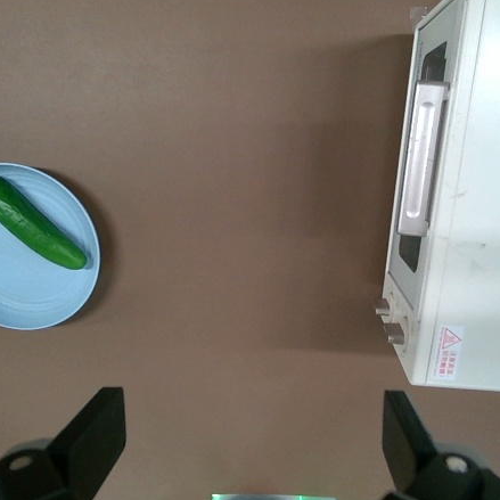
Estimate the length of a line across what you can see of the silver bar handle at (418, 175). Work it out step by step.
Real size ≈ 13.3 cm
Edges: (410, 235), (432, 82)
Size in pixels = sqrt((432 - 410)^2 + (235 - 82)^2) = 155 px
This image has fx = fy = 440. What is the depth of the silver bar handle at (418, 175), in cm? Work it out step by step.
Depth = focal length * real size / size in pixels = 440 * 13.3 / 155 = 37.8 cm
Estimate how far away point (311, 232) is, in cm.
59.0
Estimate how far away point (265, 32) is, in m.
0.531
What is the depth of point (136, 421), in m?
0.660
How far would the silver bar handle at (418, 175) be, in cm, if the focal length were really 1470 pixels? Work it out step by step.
Depth = focal length * real size / size in pixels = 1470 * 13.3 / 155 = 126.1 cm
